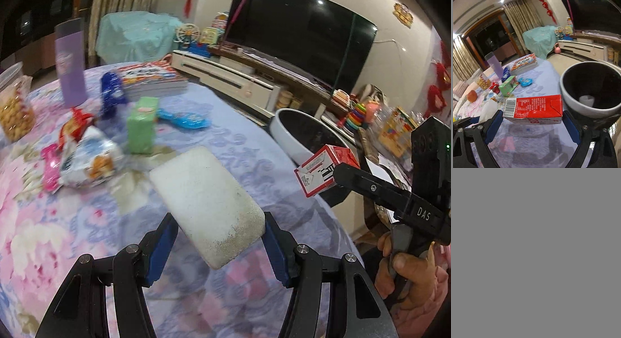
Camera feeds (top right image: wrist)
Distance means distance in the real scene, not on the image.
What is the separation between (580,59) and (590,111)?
1.420 m

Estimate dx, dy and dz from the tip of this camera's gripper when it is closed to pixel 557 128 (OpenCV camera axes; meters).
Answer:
(0.049, 0.046, 0.012)

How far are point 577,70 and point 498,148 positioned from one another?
338 millimetres

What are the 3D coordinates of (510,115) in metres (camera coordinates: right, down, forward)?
(-0.035, 0.041, 0.094)

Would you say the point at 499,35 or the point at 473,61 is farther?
the point at 499,35

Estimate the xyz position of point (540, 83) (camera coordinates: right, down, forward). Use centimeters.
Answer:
(1.1, -0.2, 27.6)

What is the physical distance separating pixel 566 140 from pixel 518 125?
0.123m

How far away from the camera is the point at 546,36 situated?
1.639 meters

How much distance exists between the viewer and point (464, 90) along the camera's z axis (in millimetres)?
1606

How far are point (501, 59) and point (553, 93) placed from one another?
391.3 centimetres

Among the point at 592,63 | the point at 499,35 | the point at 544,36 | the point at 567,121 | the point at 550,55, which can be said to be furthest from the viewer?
the point at 499,35

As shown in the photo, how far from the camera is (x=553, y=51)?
1837mm

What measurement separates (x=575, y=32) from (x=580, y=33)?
0.461 feet

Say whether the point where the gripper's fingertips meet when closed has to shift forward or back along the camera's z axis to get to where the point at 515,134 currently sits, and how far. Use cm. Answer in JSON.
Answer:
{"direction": "forward", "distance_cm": 3.6}

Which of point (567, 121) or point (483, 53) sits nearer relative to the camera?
point (567, 121)

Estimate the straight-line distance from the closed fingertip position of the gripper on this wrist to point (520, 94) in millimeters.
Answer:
153

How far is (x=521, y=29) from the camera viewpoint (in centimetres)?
209.8

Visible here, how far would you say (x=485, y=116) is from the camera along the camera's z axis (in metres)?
0.145

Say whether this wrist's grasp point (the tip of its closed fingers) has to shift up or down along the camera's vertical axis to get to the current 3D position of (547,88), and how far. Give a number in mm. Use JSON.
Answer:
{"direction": "up", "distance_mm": 31}

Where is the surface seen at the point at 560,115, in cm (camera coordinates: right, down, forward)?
(2.7, 3.6, 8.2)

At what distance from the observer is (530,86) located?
28.4cm

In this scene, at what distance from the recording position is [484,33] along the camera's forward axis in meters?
2.326

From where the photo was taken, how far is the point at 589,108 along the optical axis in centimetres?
11.3

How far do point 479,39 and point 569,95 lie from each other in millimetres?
3915

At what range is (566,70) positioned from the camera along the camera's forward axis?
0.763 feet

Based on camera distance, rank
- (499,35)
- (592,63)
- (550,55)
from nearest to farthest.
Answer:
(592,63)
(550,55)
(499,35)

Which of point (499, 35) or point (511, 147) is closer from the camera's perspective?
point (511, 147)
